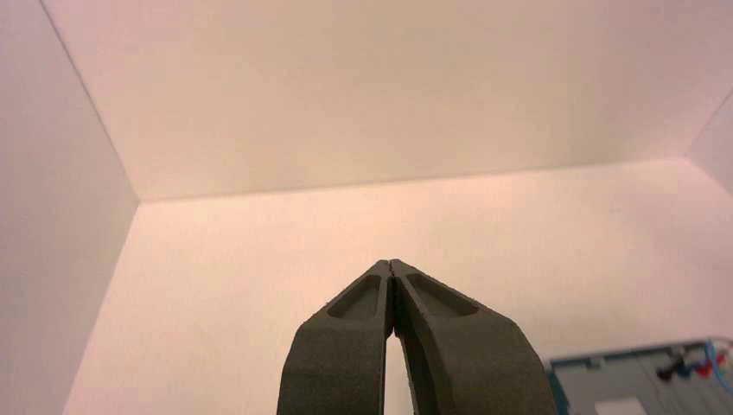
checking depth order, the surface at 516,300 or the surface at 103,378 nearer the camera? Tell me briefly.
The surface at 103,378, it seems.
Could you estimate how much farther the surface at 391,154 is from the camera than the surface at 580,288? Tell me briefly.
By about 9.9 cm.
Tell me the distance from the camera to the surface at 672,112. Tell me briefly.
About 71.7 cm from the camera.
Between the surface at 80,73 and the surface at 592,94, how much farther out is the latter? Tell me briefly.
15.7 cm more distance.
